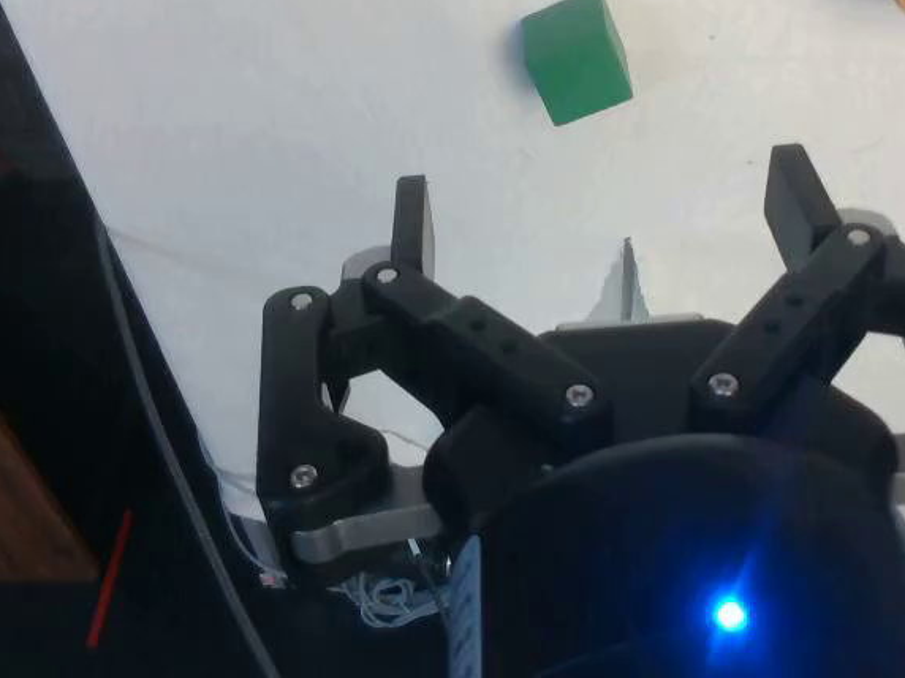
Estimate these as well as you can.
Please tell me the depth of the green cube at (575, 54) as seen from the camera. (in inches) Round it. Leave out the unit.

21

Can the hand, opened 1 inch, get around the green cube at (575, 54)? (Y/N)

N

